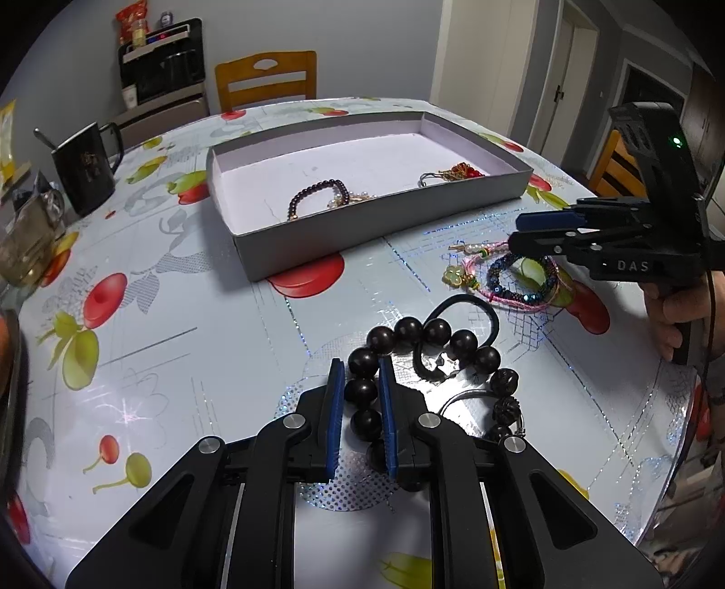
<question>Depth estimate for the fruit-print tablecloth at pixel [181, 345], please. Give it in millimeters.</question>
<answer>133</answer>
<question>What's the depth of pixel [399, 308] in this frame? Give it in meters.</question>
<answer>0.16</answer>
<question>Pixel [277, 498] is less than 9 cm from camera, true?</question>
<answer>yes</answer>
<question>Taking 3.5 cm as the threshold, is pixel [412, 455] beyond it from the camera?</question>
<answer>yes</answer>
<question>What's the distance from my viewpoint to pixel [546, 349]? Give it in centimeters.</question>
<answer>14</answer>
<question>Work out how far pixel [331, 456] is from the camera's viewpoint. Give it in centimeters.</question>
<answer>7</answer>
